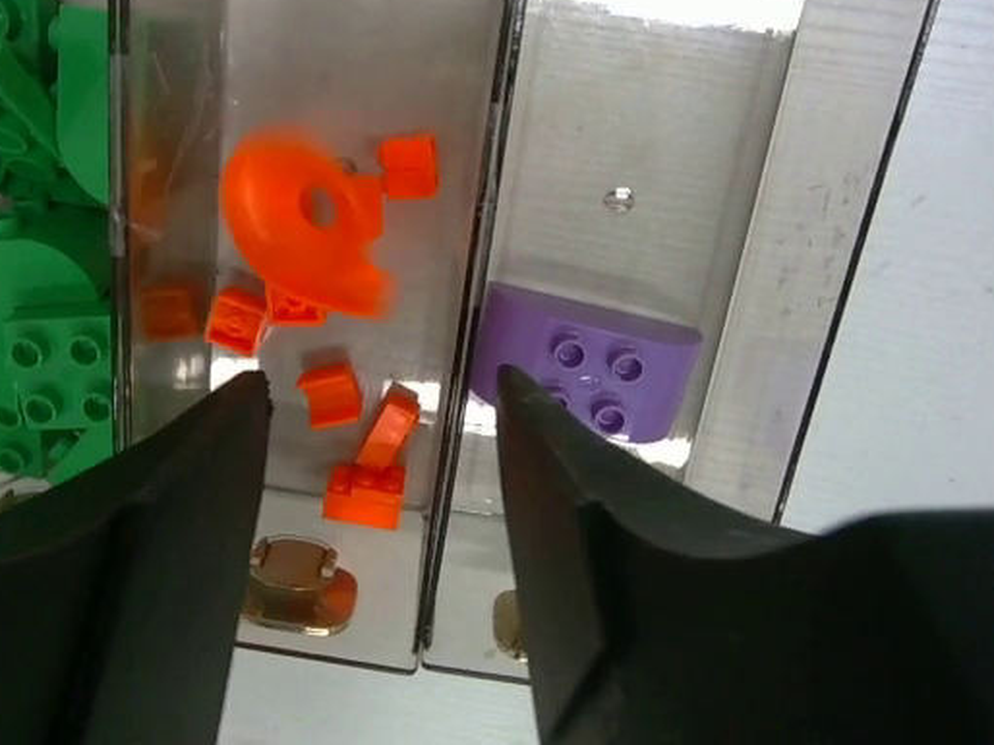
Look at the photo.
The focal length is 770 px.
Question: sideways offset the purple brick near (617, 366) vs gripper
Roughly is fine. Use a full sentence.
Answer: Seen from the wrist camera, the purple brick near (617, 366) is offset from the fingertips by 62 mm right.

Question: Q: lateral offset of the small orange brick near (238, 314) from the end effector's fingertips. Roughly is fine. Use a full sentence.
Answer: The left/right gap between the gripper fingers and the small orange brick near (238, 314) measures 44 mm left.

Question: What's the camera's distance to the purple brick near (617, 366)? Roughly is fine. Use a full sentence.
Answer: The purple brick near (617, 366) appears at a camera distance of 208 mm.

